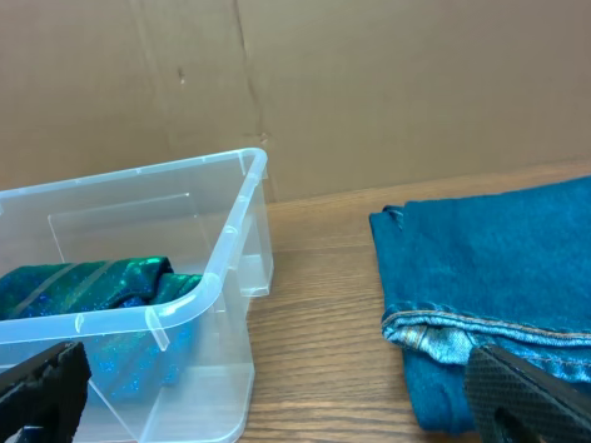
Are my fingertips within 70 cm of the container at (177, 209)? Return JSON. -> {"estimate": true}
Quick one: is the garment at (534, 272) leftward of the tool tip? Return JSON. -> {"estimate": false}
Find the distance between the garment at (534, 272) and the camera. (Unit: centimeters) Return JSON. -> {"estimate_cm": 31.1}
